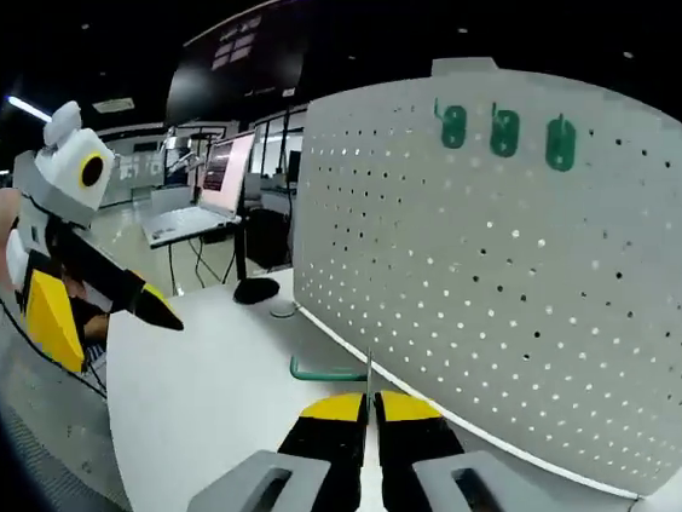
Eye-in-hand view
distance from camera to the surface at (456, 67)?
2185 mm
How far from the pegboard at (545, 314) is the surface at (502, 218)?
93 mm
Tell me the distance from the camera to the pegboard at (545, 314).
162 mm
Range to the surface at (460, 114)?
197 mm
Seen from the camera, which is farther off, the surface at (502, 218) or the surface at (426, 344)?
the surface at (426, 344)
